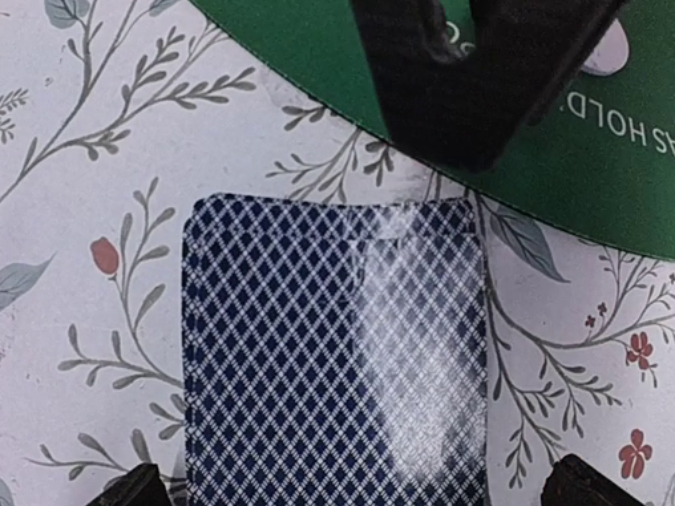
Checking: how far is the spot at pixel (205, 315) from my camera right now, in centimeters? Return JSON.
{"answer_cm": 8.8}
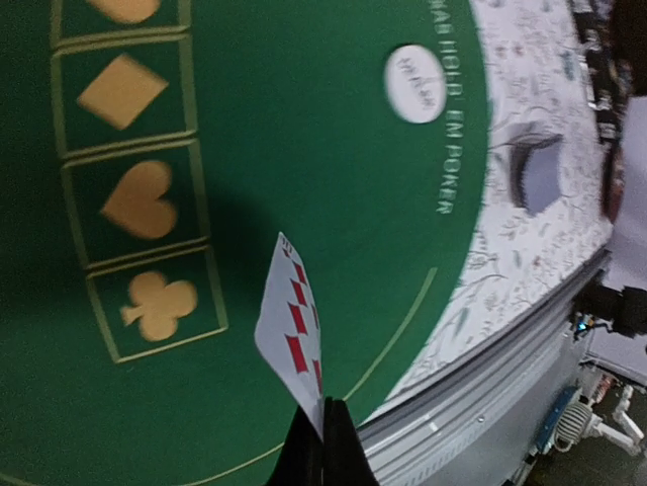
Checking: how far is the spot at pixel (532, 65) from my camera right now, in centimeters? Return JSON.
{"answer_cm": 26.4}
